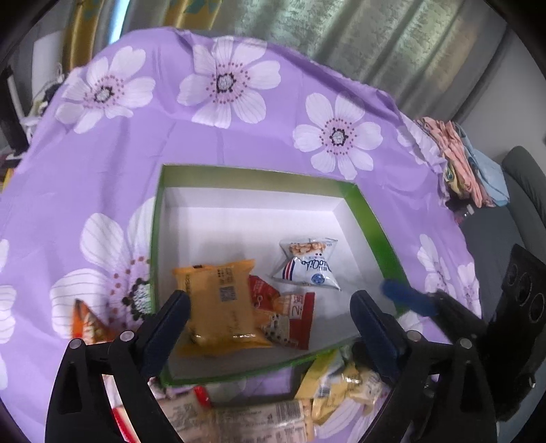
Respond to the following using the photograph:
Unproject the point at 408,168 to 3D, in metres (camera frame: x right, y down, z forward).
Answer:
(0.390, -0.184, 0.486)

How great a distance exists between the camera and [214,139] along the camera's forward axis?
0.358m

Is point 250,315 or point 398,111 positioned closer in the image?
point 250,315

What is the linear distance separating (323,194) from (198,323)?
9.56 inches

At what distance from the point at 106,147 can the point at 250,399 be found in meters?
0.395

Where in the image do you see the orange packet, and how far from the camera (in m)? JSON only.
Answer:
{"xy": [222, 303], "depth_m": 0.169}

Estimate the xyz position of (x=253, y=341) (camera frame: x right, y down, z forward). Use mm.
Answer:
(-15, 92, 160)

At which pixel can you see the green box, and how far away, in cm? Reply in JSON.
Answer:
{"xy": [372, 218], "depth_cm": 27.3}

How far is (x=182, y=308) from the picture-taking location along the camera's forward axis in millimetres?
98

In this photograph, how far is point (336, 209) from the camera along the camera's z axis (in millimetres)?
341

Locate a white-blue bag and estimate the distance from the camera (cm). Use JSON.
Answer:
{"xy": [309, 264], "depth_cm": 21.7}

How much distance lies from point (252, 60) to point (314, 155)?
0.871 feet

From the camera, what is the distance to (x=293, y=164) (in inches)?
15.86

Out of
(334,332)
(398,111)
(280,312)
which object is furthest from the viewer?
(398,111)

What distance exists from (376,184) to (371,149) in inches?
3.88

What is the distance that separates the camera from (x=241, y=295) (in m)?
0.181

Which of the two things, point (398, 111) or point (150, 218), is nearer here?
point (150, 218)

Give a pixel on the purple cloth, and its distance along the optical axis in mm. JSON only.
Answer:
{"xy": [102, 164], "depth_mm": 223}

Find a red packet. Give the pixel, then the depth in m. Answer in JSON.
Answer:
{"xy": [293, 320], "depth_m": 0.202}

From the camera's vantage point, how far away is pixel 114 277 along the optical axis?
170 mm

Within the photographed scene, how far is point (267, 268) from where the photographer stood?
248mm

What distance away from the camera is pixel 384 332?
0.231ft
